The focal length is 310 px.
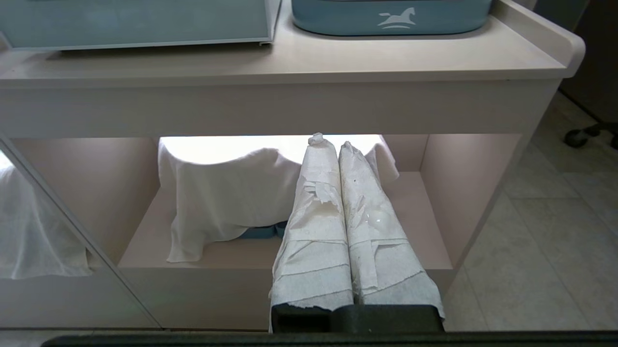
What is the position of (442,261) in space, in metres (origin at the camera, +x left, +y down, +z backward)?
(-0.325, 0.214, -0.748)

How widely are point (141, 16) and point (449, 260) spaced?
2.568 ft

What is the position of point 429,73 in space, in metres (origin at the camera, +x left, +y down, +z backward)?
(-0.156, -0.129, -0.400)

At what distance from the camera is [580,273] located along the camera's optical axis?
1.16 meters

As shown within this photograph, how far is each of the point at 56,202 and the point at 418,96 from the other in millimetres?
695

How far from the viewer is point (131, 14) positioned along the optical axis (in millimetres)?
423

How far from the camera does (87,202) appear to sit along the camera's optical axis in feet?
2.22

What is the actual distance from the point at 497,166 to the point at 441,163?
259mm

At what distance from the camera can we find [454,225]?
724mm

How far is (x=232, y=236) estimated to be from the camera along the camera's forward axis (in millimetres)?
791

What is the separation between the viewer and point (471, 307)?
1073 millimetres

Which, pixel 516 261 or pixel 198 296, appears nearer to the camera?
pixel 198 296

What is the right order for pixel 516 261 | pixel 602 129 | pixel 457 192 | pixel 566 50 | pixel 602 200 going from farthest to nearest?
1. pixel 602 129
2. pixel 602 200
3. pixel 516 261
4. pixel 457 192
5. pixel 566 50

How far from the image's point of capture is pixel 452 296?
1.09 metres

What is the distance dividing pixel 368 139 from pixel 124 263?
0.67 m

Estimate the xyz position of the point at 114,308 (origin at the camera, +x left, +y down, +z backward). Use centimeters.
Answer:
(58.0, 40.4, -92.1)

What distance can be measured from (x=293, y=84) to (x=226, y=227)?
1.539 ft

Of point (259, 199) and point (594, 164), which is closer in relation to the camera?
point (259, 199)

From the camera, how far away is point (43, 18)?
424mm

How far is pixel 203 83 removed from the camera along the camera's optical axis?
416 mm

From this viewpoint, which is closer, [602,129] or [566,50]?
[566,50]

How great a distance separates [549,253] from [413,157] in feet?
2.55

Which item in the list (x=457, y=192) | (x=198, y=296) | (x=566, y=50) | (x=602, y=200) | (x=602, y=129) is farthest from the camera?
(x=602, y=129)
